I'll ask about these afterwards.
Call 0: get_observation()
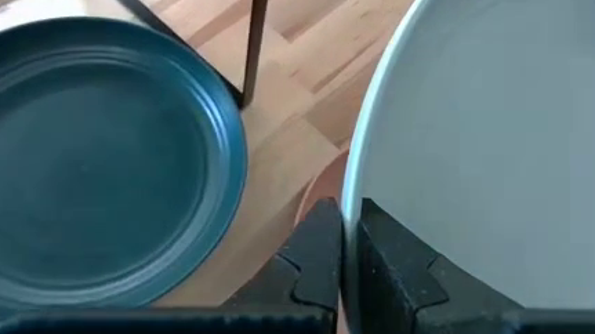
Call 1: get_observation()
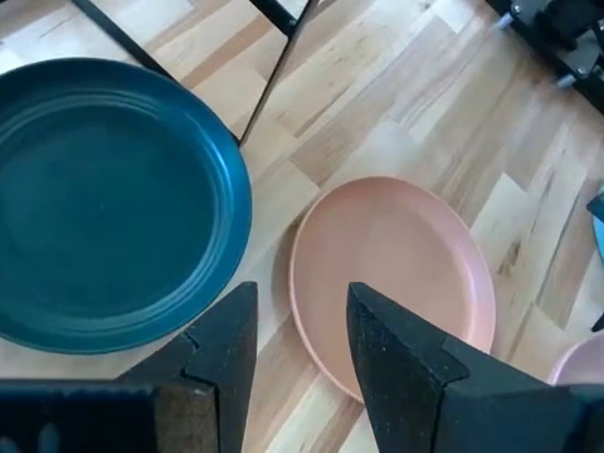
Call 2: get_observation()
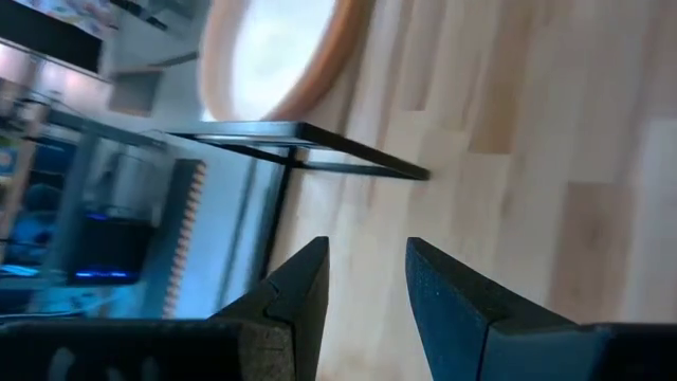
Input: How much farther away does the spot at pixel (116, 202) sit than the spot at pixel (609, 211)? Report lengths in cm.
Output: 262.2
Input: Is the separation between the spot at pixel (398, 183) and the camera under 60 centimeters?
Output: yes
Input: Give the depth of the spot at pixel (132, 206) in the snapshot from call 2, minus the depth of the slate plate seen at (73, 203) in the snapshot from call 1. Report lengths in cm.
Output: 265.5
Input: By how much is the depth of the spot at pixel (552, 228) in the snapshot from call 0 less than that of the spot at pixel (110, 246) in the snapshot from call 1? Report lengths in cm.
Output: 11.0
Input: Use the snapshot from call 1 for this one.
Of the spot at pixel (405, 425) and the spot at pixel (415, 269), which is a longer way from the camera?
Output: spot at pixel (415, 269)
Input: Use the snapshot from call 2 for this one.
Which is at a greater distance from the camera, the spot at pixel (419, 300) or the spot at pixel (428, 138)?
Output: spot at pixel (428, 138)
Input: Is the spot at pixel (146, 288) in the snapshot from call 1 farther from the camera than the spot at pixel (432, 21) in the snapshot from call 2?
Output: no
